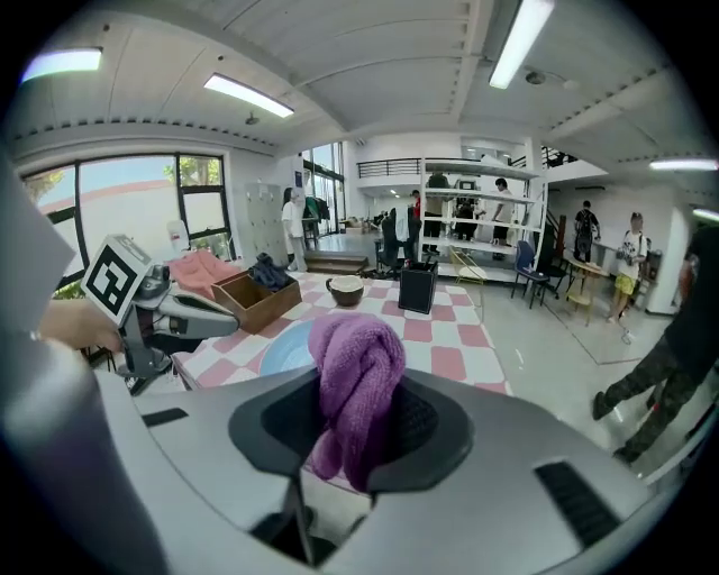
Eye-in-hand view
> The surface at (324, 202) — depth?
around 4.655 metres
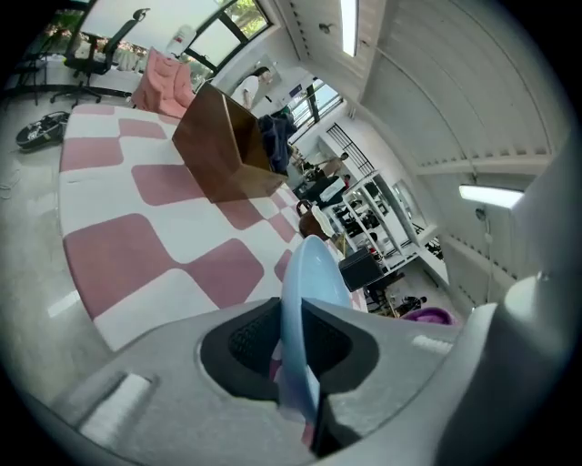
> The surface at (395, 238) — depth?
around 2.341 metres
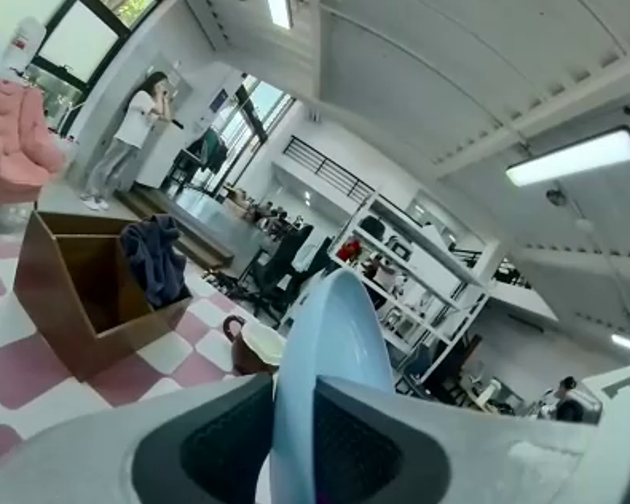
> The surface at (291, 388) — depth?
around 0.095 metres
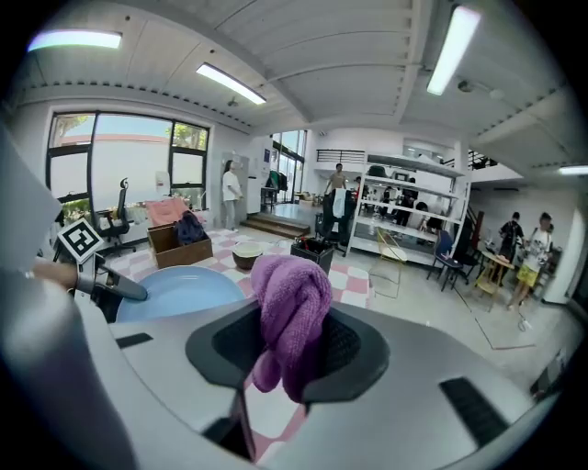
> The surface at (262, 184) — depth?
around 4.395 metres
